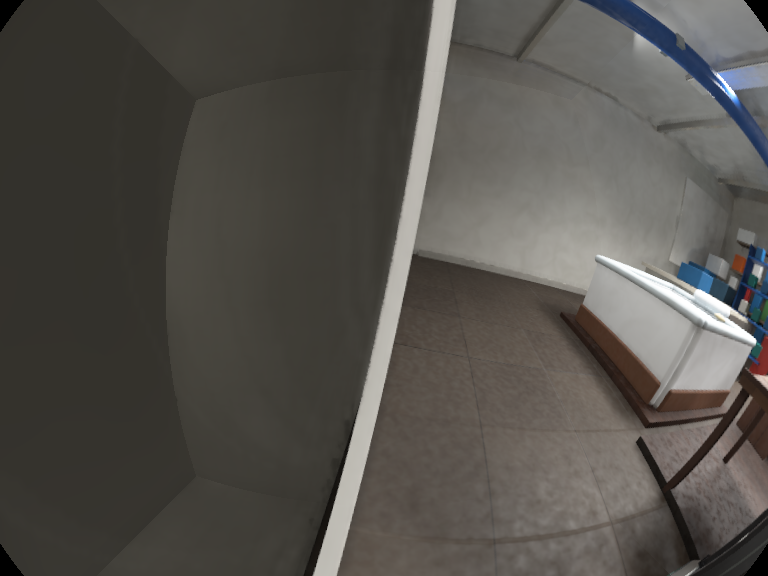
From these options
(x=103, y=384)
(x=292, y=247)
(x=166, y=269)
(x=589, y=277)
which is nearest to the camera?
(x=103, y=384)

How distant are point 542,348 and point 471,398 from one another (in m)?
1.107

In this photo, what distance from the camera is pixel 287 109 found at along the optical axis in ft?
0.511

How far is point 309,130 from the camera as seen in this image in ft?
0.651

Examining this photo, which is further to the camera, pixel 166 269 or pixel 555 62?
pixel 555 62

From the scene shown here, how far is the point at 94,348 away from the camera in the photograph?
0.193ft

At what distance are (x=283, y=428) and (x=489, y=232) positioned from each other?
4.299 metres

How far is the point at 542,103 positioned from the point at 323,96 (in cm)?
474.7

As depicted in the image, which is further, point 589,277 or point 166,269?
point 589,277

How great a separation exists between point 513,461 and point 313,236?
4.499 feet

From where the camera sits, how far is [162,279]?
0.307 ft

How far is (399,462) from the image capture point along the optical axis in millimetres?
1028

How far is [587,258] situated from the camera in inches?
153.74

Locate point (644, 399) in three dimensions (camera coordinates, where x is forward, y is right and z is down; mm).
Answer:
(1348, 2015, 862)

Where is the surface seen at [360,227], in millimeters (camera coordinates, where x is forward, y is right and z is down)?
(497, -43, -110)

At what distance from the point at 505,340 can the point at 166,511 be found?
2418 millimetres

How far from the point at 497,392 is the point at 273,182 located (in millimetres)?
1738

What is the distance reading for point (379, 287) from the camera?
1113 millimetres

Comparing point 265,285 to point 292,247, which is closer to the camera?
point 265,285

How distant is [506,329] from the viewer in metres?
2.382

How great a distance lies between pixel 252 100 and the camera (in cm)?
11.8

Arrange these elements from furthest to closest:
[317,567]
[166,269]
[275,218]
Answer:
[275,218] > [166,269] > [317,567]

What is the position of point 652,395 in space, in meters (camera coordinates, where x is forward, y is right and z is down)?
(1.284, 2.032, 0.814)
